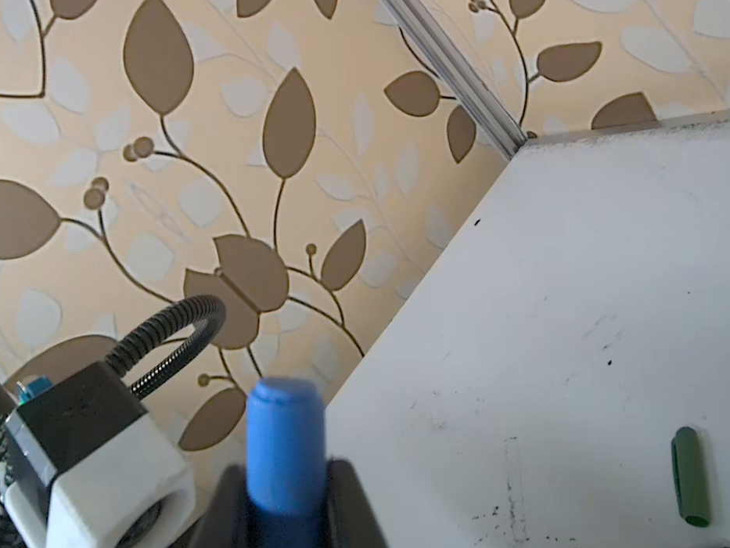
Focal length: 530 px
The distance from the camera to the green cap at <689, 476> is 393 mm.
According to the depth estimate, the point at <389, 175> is 837 mm from the camera.
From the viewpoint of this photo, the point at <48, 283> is 640 mm away.
